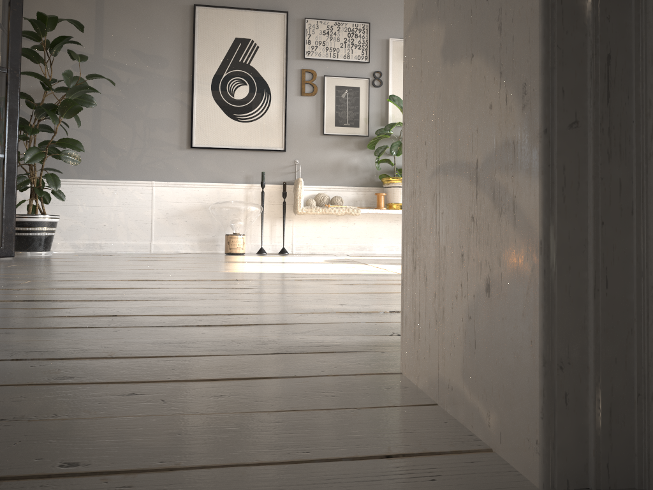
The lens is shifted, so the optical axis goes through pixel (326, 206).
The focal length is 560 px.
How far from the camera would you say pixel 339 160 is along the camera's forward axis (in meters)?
5.01

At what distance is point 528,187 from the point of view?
53 centimetres

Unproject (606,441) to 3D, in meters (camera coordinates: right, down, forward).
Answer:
(0.25, 0.21, 0.51)

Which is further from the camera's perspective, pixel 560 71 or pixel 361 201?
pixel 361 201

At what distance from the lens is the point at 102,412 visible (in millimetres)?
697

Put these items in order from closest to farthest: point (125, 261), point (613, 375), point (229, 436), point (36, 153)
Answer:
1. point (613, 375)
2. point (229, 436)
3. point (125, 261)
4. point (36, 153)

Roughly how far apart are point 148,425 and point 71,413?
114 mm

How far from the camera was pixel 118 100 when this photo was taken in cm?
472

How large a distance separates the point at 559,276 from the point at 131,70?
4.77m

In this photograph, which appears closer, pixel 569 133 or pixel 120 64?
pixel 569 133

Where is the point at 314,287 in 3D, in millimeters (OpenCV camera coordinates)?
(-48, 314, 2186)

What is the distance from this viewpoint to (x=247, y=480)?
52 centimetres

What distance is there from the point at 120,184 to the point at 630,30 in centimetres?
461

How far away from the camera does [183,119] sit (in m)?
4.80

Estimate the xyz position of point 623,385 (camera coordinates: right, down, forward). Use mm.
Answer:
(269, 162, 510)

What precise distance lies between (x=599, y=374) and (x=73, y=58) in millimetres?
4572

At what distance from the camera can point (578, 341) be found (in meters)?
0.51

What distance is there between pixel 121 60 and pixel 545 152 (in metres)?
4.78

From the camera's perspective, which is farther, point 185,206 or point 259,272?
point 185,206

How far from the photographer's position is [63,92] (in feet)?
13.9

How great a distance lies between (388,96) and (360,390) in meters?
4.49

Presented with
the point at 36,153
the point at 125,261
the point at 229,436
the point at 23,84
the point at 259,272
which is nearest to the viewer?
the point at 229,436

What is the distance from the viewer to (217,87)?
4833 millimetres
